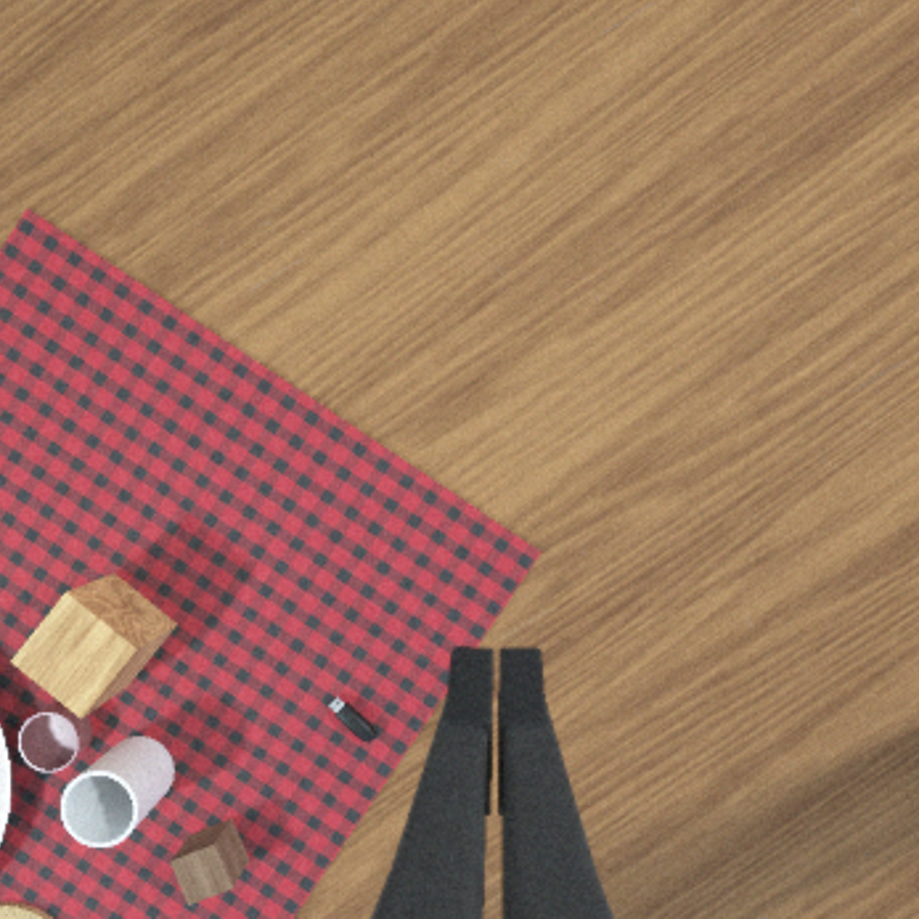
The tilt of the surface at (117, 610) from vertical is 0 degrees.
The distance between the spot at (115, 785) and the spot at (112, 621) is 12.4 cm.
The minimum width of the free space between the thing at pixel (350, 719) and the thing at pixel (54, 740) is 15.0 cm.
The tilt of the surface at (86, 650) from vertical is 90 degrees.
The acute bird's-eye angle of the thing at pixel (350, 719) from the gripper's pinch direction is 42 degrees.
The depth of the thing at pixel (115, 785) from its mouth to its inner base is 4.4 cm.
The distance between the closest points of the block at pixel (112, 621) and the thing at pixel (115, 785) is 3.2 cm.
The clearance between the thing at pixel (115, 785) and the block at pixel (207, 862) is 2.9 cm.
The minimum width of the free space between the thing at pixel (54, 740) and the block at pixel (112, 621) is 2.9 cm.
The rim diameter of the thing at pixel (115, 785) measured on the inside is 3.9 cm.
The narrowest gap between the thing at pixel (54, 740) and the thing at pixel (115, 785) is 1.3 cm.
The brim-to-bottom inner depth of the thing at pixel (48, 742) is 1.3 cm.
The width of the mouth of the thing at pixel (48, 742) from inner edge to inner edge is 3.4 cm.
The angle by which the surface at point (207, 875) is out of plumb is 89 degrees.
